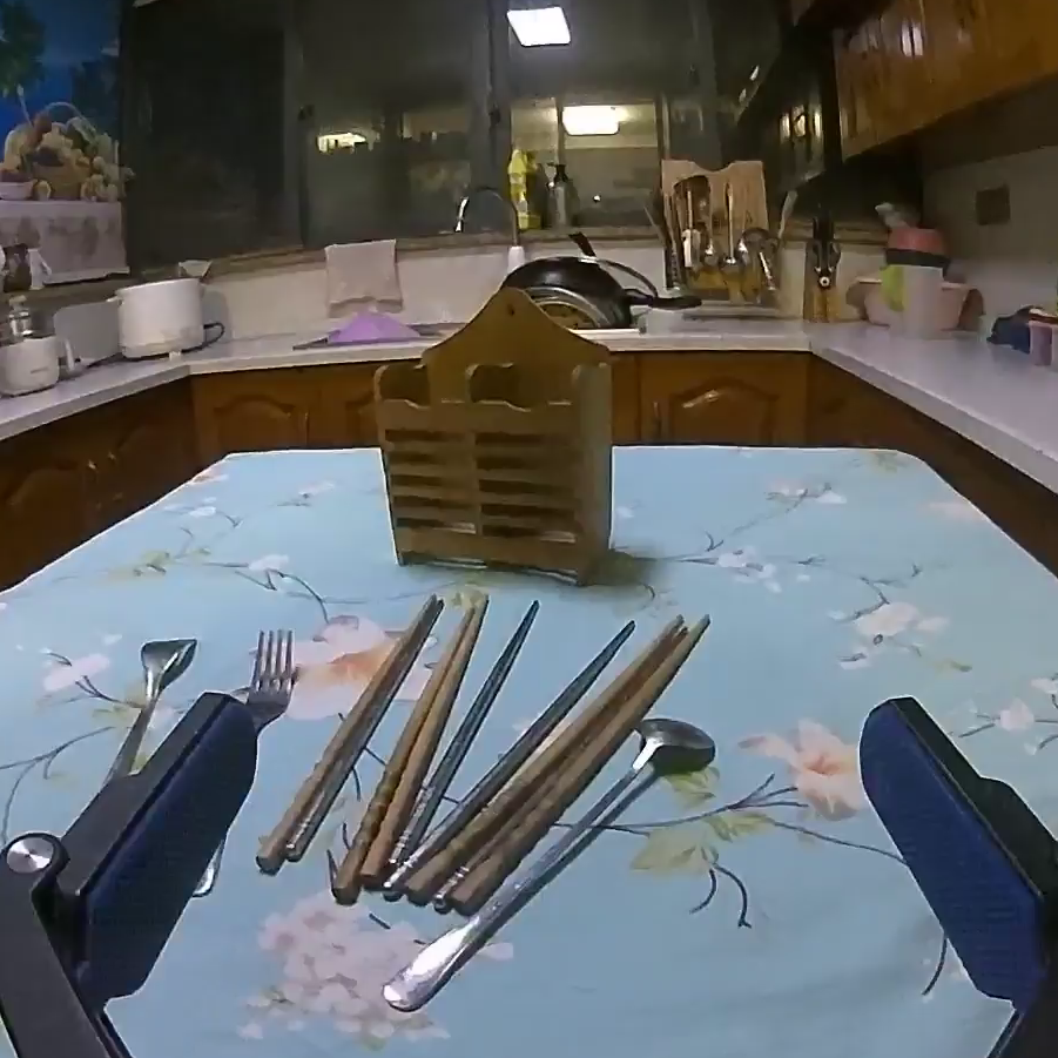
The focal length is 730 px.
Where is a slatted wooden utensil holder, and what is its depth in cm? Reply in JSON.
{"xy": [497, 423], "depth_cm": 45.6}
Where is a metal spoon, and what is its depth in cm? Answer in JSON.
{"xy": [673, 747], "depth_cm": 29.8}
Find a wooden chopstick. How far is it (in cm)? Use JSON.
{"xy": [511, 847], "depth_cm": 24.5}
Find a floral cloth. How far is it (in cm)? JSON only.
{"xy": [732, 1011], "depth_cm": 16.8}
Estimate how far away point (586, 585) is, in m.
0.464
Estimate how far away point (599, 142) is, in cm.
201.0
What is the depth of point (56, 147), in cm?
171.4
